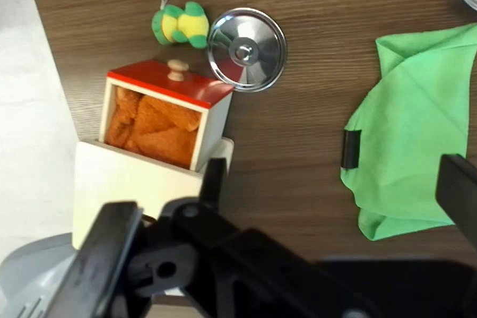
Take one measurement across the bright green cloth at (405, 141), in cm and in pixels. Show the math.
Real span ~ 24.6 cm
Edges: (387, 238), (426, 32)
Apparent span = sqrt((426 - 387)**2 + (238 - 32)**2) = 210 px
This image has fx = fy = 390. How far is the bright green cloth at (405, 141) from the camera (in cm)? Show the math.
Depth = focal length * real span / apparent span = 390 * 24.6 / 210 = 45.7 cm
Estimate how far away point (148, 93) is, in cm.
40.3
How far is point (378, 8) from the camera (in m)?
0.408
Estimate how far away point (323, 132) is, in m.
0.472
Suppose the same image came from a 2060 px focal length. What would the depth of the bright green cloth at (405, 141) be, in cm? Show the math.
Depth = focal length * real span / apparent span = 2060 * 24.6 / 210 = 241.3 cm
